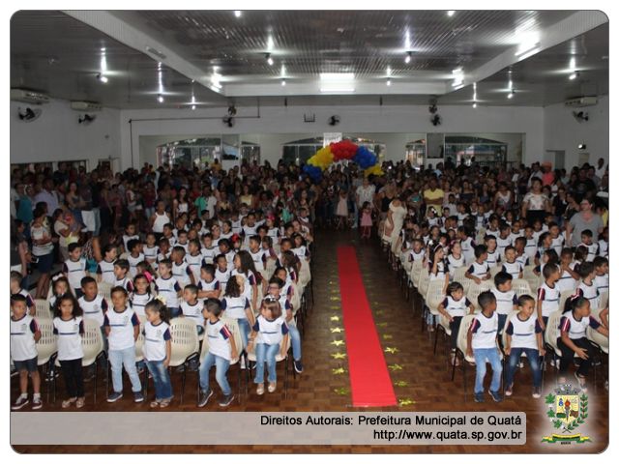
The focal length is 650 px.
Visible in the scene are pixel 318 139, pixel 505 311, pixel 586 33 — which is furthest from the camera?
pixel 318 139

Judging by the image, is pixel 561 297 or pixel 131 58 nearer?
pixel 561 297

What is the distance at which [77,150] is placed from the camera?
17047 mm

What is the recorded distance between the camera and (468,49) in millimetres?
10805

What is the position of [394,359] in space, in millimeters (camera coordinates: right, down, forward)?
(937, 1408, 7180)

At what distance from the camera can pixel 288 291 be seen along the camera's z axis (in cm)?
707

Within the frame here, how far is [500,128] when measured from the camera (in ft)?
67.7

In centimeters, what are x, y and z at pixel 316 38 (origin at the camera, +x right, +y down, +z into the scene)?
(11, -287, 959)

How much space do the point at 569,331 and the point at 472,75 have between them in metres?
8.68

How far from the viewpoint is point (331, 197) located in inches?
651

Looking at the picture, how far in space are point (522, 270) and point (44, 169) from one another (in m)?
9.95

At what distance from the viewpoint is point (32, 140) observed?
46.8 ft

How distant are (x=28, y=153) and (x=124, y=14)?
7.31m

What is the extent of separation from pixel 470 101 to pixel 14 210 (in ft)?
44.1

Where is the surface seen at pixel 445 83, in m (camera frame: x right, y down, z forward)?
(3.36, -3.67, 16.03)

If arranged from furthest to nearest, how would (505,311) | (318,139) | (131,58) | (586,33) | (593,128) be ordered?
(318,139), (593,128), (131,58), (586,33), (505,311)

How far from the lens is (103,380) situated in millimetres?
6719

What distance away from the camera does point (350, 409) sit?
592cm

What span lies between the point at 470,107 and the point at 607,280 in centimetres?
1444

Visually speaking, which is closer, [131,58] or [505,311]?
[505,311]

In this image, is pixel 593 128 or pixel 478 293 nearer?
pixel 478 293

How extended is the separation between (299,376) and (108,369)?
78.0 inches

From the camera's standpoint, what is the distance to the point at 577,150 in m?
17.8
